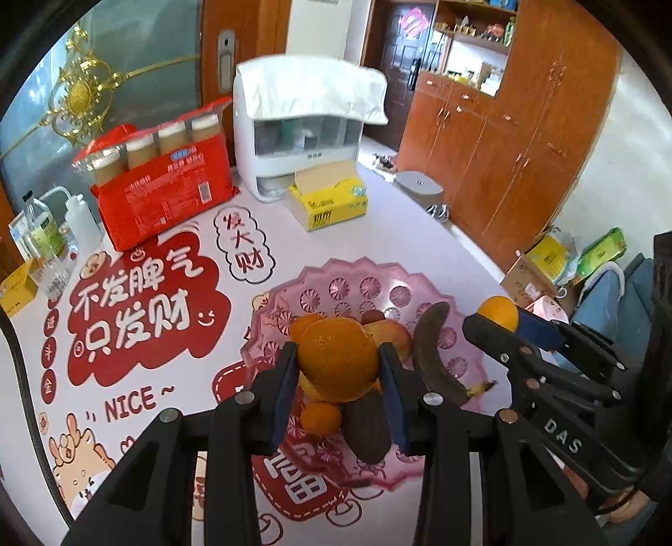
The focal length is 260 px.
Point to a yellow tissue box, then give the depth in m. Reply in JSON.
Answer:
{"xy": [332, 202], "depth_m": 0.450}

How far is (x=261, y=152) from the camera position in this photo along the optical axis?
1.334 feet

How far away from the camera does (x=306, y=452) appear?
0.647ft

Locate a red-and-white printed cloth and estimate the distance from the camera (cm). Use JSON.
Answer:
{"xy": [147, 294], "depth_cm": 33.8}

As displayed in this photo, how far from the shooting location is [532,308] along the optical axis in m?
1.118

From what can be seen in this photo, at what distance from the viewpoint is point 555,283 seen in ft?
3.391

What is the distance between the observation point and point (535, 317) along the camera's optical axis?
134mm

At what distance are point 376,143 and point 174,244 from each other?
9.491 feet

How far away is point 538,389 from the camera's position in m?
0.074

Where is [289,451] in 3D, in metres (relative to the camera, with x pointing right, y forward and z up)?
(-0.039, 0.188, -0.145)

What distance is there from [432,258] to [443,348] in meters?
0.214

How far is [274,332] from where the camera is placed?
0.280 m

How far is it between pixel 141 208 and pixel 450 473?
0.519 metres

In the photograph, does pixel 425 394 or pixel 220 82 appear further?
pixel 220 82

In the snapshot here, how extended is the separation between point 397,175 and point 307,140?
1056mm

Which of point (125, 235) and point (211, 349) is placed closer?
point (211, 349)

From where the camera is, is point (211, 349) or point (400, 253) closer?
point (211, 349)

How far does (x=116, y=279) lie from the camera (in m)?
0.343

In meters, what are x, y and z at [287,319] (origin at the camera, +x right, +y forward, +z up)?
(-0.056, 0.298, -0.040)
